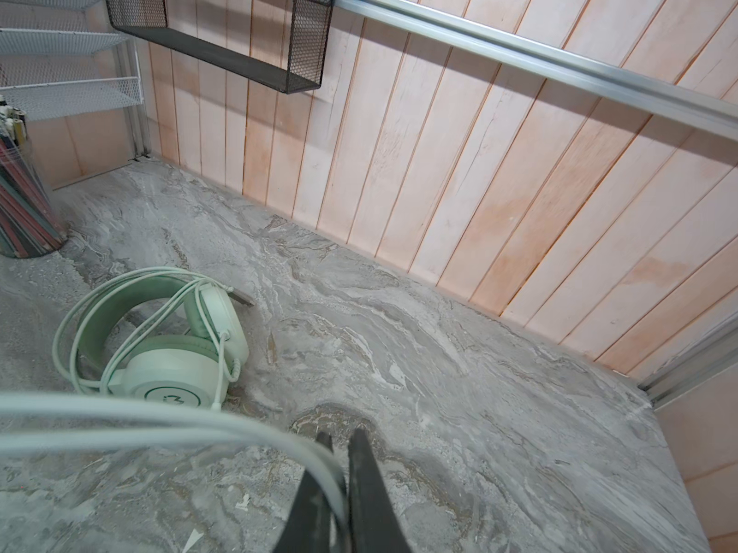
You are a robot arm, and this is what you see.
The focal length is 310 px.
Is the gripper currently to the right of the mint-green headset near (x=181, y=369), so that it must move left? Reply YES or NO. YES.
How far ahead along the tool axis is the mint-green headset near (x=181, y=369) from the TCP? 160 mm.
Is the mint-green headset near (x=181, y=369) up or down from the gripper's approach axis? Down.
